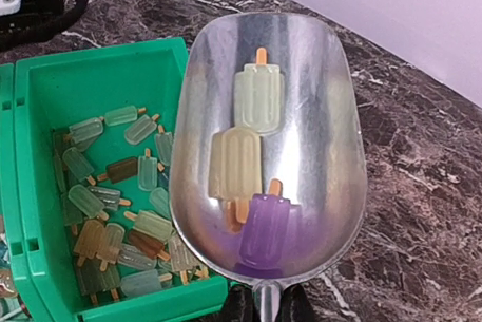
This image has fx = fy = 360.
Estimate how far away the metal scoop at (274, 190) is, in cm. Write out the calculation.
Actual size ≈ 5.7 cm
Opposite edges: (170, 190), (366, 190)
Apparent size = 366 − 170 = 196 px
Distance = focal length × actual size ÷ apparent size = 360 × 5.7 ÷ 196 = 10.5 cm
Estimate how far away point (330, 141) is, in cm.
10.9
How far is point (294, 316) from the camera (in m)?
0.074
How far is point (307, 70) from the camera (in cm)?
12.2
